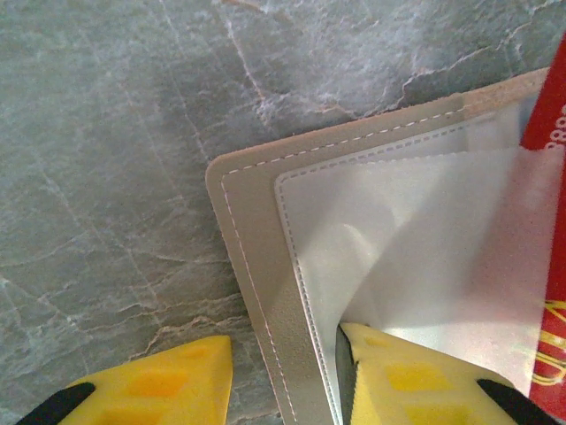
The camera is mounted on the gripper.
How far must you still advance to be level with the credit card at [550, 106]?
2.3 cm

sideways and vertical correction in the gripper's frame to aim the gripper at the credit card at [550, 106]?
right 6.8 cm, up 5.8 cm

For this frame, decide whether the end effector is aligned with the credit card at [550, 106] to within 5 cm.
no

